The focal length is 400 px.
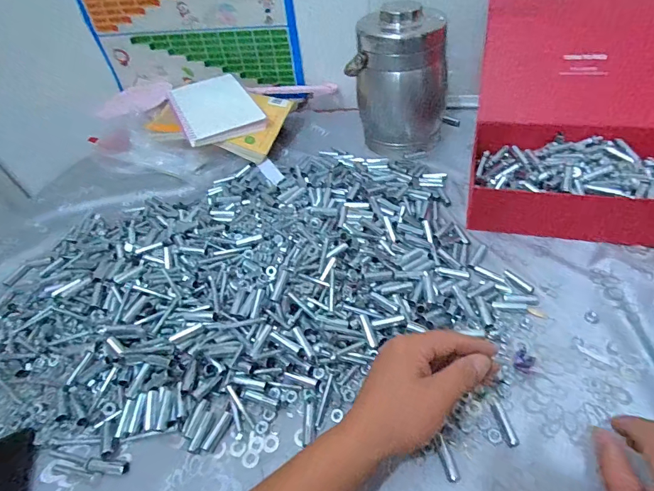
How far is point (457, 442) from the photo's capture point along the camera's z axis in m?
0.384

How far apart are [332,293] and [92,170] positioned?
1.916 ft

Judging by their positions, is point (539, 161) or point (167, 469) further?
point (539, 161)

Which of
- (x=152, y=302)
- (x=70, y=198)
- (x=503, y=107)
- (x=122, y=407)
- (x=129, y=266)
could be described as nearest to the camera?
(x=122, y=407)

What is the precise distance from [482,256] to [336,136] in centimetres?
44.7

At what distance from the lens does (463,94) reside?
82.3 centimetres

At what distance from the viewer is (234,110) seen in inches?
29.87

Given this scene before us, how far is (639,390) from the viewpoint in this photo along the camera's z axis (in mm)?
394

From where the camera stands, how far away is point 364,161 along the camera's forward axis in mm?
708

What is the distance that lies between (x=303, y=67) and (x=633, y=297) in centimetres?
72.6

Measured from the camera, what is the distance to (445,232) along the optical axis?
0.563m

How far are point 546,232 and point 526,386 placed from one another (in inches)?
9.33

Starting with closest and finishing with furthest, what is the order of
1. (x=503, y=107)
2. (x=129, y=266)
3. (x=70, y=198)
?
(x=129, y=266)
(x=503, y=107)
(x=70, y=198)

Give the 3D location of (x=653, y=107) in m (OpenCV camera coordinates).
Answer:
(0.483, -0.204, 0.567)

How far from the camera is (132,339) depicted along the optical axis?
49.2cm

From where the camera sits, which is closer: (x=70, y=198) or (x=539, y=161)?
(x=539, y=161)

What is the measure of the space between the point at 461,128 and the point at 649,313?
450mm

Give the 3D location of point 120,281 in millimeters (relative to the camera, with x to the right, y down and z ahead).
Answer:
(-275, 47, 542)

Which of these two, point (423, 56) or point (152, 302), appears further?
point (423, 56)

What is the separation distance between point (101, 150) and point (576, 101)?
0.858m

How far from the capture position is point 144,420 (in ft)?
1.426

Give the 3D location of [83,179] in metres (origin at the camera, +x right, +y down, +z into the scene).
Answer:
(-0.472, -0.129, 0.780)

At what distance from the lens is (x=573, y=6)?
616mm
